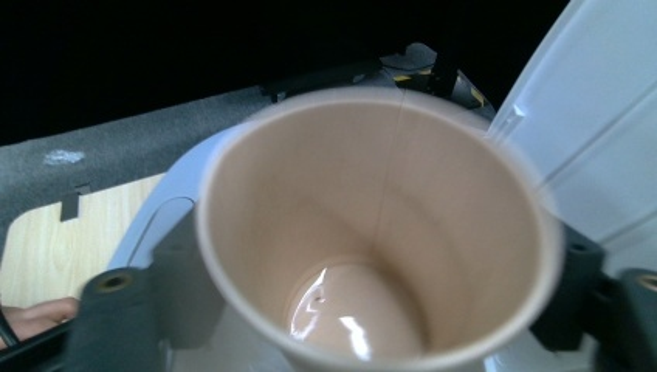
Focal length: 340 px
Answer this for the image: the spot at (445, 89) closer to the camera than the spot at (530, 163)?
=> no
distance the spot at (93, 220) and the spot at (323, 44)
(in centimetres)
=> 124.2
How much distance lies between the spot at (149, 234) and the spot at (134, 113), point to point? (in centimetres)
=> 145.0
How much distance separates the camera from the spot at (134, 113)? (in centimetres)
=> 136.5
Do you think the spot at (323, 44) or the spot at (149, 234) is closer to the camera?
=> spot at (149, 234)
Find the depth of the spot at (651, 137). (in centimetres)
=> 9.5
Distance, the spot at (530, 163) to the spot at (445, 89)? (in centimetres)
=> 161.0
Give me the range from the camera to the spot at (93, 220). (in centimetres)
=> 44.0
